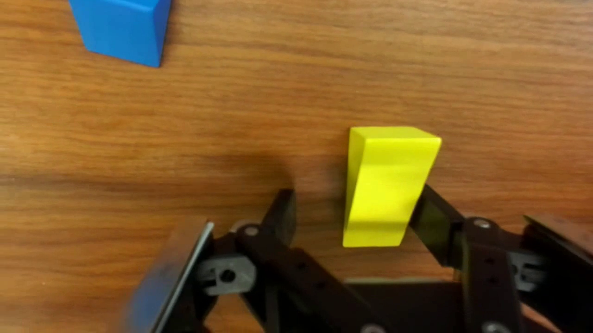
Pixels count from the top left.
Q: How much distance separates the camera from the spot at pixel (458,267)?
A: ~9.3cm
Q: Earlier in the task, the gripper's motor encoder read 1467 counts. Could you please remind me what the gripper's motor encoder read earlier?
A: 1467 counts
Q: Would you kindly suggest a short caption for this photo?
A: Robot gripper at a yellow block
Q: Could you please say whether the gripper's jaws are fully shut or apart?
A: The gripper's jaws are apart.
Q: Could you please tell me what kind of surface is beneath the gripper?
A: A wood-grain surface
